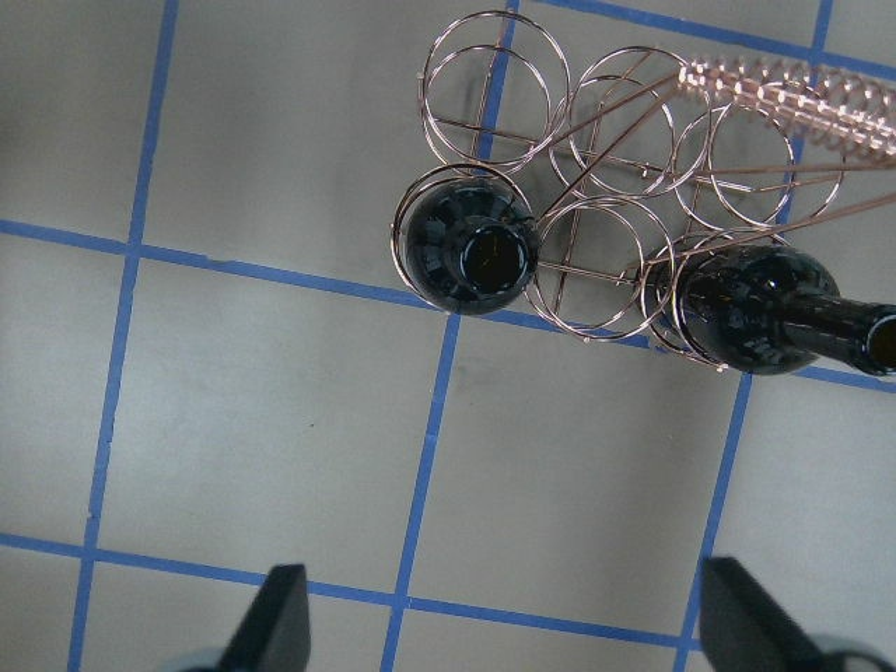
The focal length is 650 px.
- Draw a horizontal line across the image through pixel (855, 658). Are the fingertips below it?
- No.
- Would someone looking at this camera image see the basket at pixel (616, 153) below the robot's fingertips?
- No.
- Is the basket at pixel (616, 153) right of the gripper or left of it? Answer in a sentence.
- To center on the basket at pixel (616, 153), the arm must translate right.
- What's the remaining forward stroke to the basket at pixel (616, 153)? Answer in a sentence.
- The forward offset of the basket at pixel (616, 153) from the gripper's fingertips along the tool axis is 34.5 cm.
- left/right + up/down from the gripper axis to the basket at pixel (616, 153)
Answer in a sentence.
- The sideways and vertical offset from the gripper's axis to the basket at pixel (616, 153) is 11.2 cm right and 16.5 cm up.
